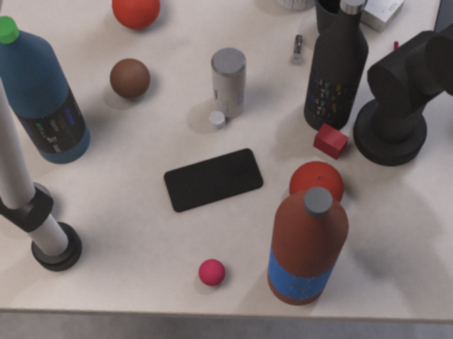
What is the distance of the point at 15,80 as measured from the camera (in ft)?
2.876

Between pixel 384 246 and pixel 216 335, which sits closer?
pixel 384 246

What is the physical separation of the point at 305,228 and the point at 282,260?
0.095 m

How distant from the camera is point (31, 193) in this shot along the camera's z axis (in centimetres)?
82.5

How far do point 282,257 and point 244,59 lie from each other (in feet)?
1.092

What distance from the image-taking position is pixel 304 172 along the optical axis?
1006 millimetres

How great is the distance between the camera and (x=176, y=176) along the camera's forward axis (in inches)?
42.34

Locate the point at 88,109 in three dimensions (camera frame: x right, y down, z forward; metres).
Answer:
(-0.230, -0.101, 1.139)

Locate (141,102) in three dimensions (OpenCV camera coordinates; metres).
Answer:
(-0.143, -0.112, 1.142)

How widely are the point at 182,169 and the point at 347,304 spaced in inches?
12.88

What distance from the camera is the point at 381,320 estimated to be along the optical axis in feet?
3.264

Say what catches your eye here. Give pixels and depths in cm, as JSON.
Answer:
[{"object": "bottle", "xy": [41, 94], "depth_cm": 91.1}]

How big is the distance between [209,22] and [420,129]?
412 millimetres

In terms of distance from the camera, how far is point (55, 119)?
3.196ft

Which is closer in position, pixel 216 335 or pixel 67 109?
pixel 67 109

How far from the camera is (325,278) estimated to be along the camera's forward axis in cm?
89.9

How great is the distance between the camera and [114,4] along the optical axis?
3.784 feet

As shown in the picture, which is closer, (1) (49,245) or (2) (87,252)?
(1) (49,245)
